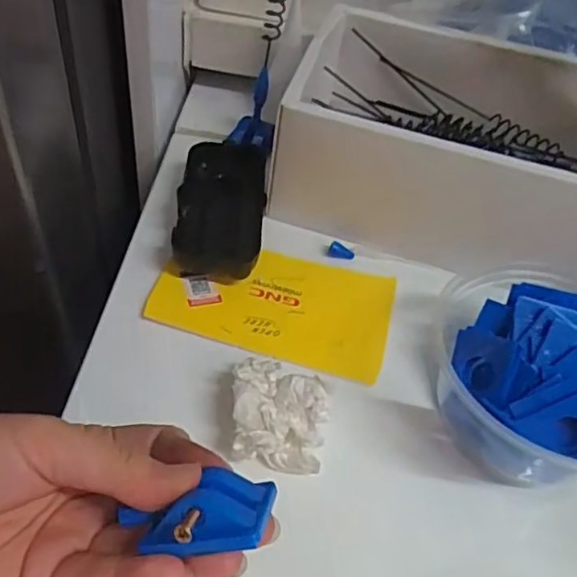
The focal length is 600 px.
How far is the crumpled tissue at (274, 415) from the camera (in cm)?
29.5
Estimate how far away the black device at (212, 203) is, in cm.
38.3
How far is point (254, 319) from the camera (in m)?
0.350
